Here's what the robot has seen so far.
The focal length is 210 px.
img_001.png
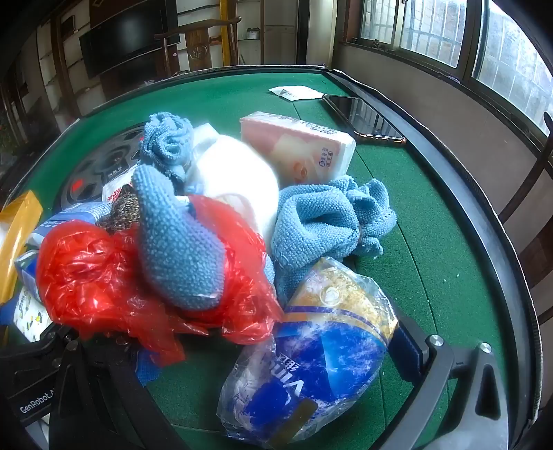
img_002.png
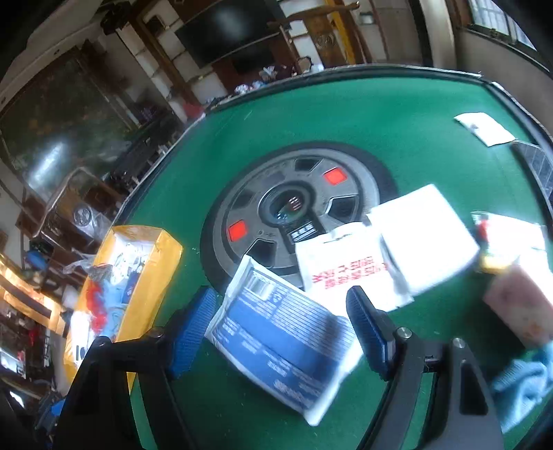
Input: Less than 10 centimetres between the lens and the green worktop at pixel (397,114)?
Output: no
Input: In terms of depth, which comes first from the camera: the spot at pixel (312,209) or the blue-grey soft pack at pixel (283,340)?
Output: the blue-grey soft pack at pixel (283,340)
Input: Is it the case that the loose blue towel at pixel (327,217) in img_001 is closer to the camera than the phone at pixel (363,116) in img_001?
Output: yes
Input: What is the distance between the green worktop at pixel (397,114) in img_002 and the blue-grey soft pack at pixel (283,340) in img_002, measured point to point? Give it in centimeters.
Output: My estimate is 32.7 centimetres.
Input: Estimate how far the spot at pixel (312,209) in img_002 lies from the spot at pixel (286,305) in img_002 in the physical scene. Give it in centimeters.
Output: roughly 10.2 centimetres
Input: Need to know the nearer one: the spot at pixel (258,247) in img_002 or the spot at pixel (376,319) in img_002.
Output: That would be the spot at pixel (376,319) in img_002.
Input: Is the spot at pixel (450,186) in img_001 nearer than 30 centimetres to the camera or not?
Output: yes
